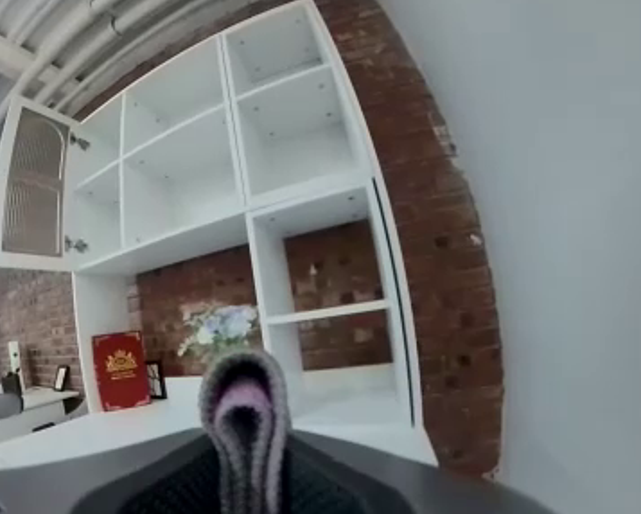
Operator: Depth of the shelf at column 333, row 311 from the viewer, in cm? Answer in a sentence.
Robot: The shelf at column 333, row 311 lies at roughly 56.9 cm from the camera.
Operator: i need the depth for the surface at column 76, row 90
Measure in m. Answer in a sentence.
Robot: From where the picture was taken, the surface at column 76, row 90 is about 1.123 m away.
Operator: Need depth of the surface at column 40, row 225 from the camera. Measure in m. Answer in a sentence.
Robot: In this image, the depth of the surface at column 40, row 225 is roughly 0.592 m.
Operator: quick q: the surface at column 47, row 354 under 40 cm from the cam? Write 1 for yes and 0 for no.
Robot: 0
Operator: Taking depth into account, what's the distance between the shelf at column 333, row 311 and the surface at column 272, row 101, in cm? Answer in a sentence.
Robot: The Euclidean distance from the shelf at column 333, row 311 to the surface at column 272, row 101 measures 57.9 cm.
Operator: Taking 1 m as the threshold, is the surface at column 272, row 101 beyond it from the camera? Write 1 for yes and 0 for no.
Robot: 0
